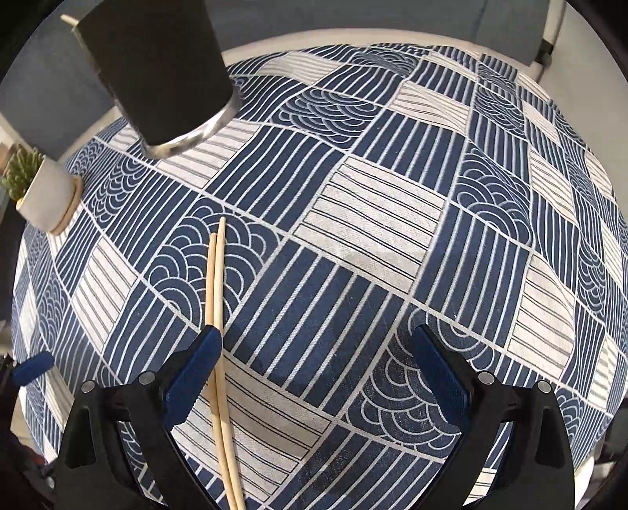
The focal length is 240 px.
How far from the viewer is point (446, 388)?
7.2 centimetres

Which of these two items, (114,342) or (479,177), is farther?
(479,177)

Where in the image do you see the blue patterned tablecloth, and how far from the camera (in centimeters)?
[373, 243], 13.2 centimeters

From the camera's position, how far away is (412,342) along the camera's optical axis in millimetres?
110

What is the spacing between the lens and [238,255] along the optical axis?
13.5 centimetres

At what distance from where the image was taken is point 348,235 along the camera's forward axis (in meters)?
0.134

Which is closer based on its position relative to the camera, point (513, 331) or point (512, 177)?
point (513, 331)

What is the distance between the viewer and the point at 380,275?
12.6 centimetres

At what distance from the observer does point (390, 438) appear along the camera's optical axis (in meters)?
0.097

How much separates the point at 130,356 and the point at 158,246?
0.079 meters

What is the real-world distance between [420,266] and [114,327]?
0.206 meters

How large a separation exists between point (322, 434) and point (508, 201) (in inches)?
7.82

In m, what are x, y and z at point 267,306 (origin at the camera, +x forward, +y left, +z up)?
(0.124, 0.024, -0.023)

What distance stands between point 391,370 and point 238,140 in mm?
190

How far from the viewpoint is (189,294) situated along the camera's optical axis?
5.09 inches

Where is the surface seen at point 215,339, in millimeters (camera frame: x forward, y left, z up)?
(104, 46, -37)

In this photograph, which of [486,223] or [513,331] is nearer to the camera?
[513,331]

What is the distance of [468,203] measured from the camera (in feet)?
0.450
